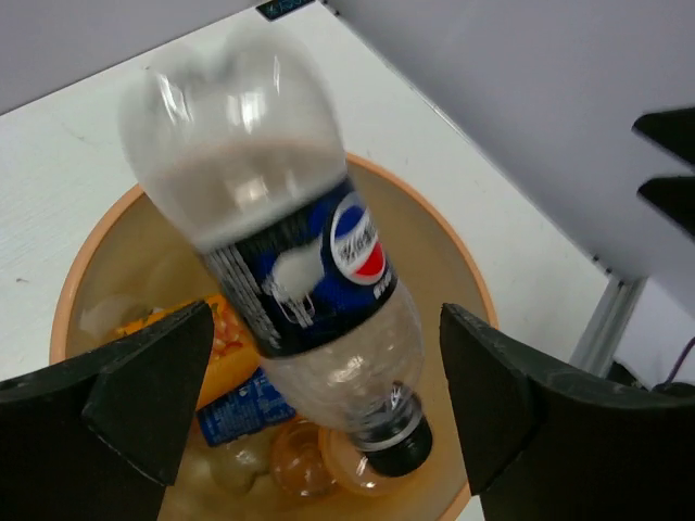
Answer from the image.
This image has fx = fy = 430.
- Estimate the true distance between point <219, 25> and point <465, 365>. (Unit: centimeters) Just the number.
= 64.7
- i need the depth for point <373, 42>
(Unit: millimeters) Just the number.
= 749
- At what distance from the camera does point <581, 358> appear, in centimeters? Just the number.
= 60.0
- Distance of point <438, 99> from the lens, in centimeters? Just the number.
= 73.6
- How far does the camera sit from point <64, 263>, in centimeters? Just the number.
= 42.7
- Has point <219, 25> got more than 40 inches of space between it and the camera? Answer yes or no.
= No.
